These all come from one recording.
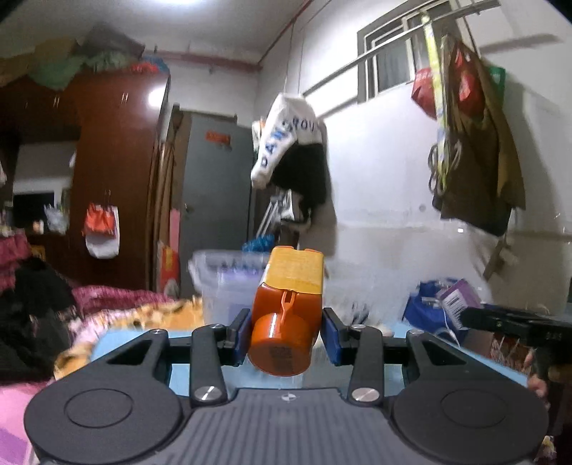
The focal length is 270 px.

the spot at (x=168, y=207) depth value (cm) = 251
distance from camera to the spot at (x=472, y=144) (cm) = 55
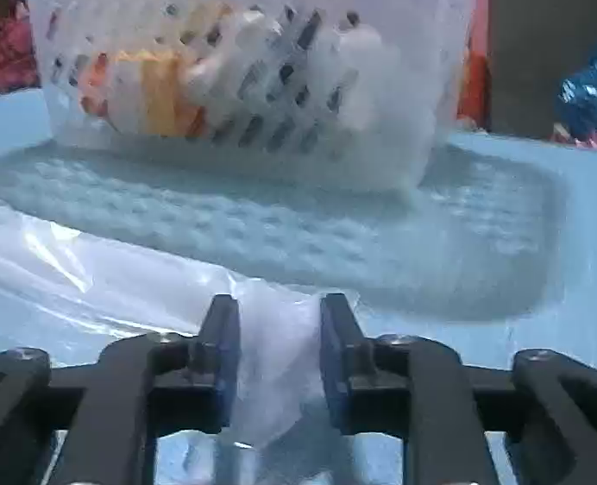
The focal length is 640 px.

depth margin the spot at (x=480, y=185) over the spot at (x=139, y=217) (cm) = 5
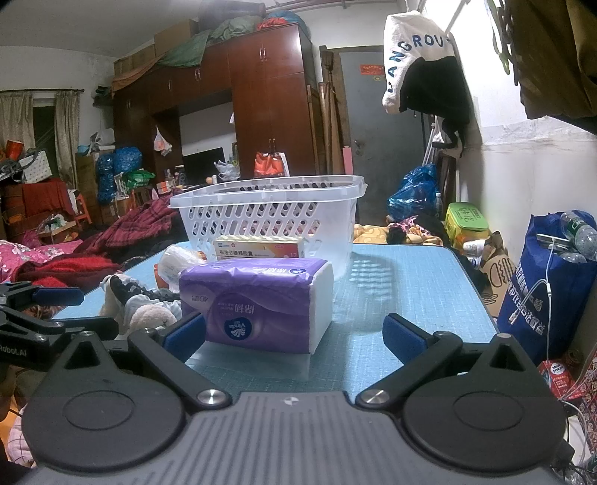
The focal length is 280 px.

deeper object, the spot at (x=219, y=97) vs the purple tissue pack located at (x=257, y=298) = spot at (x=219, y=97)
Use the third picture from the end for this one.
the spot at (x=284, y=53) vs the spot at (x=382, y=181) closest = spot at (x=382, y=181)
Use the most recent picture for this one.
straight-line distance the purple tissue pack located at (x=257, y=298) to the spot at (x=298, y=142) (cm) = 247
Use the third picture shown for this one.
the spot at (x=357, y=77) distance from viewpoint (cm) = 235
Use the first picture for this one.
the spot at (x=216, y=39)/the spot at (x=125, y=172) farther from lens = spot at (x=216, y=39)
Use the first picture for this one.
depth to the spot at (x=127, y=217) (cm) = 203
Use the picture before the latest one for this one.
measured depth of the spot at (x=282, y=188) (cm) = 32
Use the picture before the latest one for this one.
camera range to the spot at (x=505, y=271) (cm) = 24
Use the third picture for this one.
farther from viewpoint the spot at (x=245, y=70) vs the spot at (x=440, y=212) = spot at (x=245, y=70)
